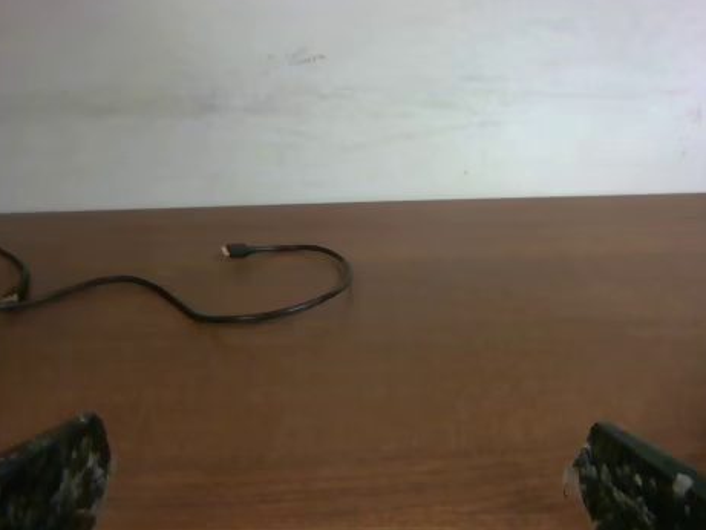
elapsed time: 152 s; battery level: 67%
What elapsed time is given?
The elapsed time given is 152 seconds.
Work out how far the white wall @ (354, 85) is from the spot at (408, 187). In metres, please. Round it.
0.14 m
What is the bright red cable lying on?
The cable is black; it's on a brown surface.
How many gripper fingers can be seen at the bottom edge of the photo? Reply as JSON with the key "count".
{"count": 2}
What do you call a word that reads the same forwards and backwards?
A palindrome
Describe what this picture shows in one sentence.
A thin black cable lies curved on a brown wood-look surface in front of a pale wall, with two dark, worn gripper fingers at the lower corners.
